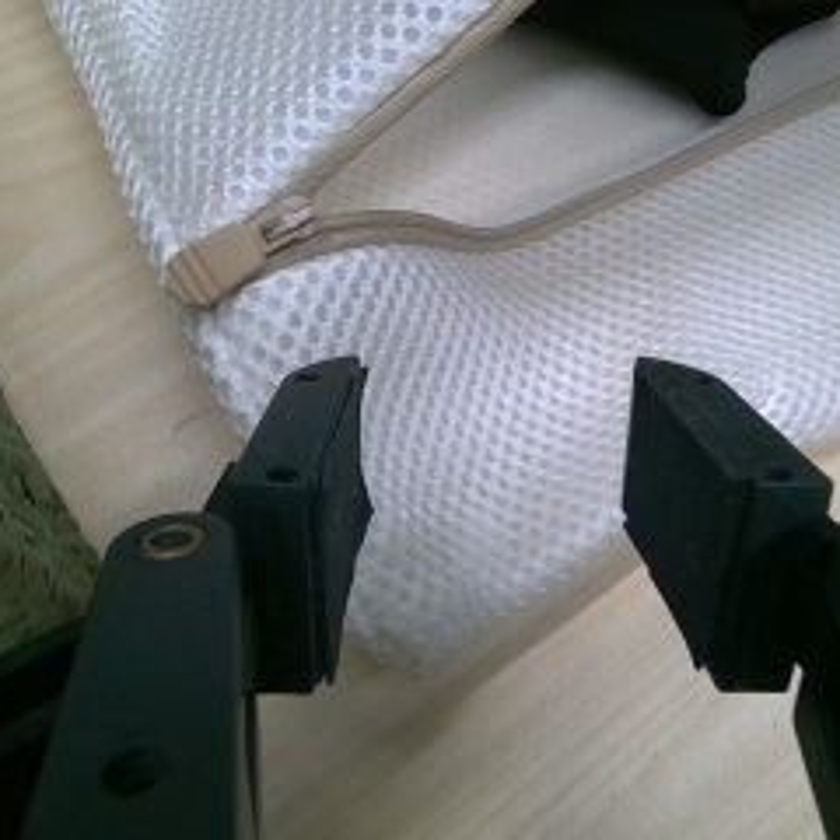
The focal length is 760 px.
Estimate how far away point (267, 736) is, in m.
0.137
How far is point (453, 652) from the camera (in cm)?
14.2
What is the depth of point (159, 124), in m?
0.142
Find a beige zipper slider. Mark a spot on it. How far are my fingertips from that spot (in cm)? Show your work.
Where the fingertips would meet: pixel (481, 387), depth ~ 10.8 cm
Beige zipper slider: pixel (222, 260), depth ~ 11.8 cm
Forward = object depth - fingertip depth = 11.8 - 10.8 = 1.0 cm
Right of the fingertips ~ -4.0 cm
Down from the fingertips ~ -2.0 cm
Straight-line distance = sqrt(forward**2 + right**2 + down**2) = sqrt(1.0**2 + (-4.0)**2 + (-2.0)**2) = 4.6 cm
